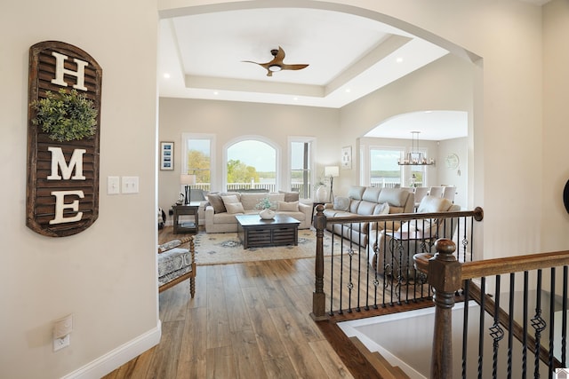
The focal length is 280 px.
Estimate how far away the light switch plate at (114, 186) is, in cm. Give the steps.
Endpoints: (113, 176), (113, 194)
Actual span: about 12.2 cm
Span in pixels = 194 - 176 = 18 px
Distance from the camera = focal length * actual span / span in pixels = 280 * 12.2 / 18 = 189.8 cm
